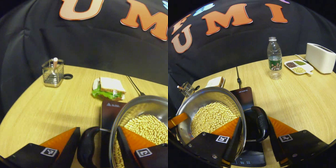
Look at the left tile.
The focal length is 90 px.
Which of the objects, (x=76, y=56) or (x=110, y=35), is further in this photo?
(x=76, y=56)

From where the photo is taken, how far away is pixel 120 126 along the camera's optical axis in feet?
0.41

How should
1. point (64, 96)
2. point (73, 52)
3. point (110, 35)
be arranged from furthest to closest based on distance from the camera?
point (73, 52) → point (110, 35) → point (64, 96)

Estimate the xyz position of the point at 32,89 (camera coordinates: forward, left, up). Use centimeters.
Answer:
(34.1, 22.4, -2.3)

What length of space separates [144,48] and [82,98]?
488 millimetres

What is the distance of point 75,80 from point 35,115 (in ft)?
0.87

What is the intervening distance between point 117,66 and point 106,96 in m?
0.31

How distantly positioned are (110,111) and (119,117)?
90mm

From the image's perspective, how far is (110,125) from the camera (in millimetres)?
175

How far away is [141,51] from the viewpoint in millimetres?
433

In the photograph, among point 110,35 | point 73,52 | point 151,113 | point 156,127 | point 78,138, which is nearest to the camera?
point 78,138

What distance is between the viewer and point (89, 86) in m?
0.41

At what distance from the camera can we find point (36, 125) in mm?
206

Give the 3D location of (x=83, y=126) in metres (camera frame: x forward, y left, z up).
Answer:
(0.226, 0.006, -0.136)

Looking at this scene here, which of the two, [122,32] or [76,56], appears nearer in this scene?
[122,32]

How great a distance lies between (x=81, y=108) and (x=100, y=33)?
44.8 cm

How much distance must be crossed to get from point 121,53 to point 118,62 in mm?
69

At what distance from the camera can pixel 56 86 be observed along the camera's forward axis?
0.37m

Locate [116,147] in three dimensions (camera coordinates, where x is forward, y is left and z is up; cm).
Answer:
(10.4, -4.9, -11.8)

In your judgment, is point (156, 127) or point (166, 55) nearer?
point (156, 127)

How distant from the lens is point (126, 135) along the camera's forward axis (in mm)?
94

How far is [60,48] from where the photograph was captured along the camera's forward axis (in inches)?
20.69

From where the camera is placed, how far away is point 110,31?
1.330 feet
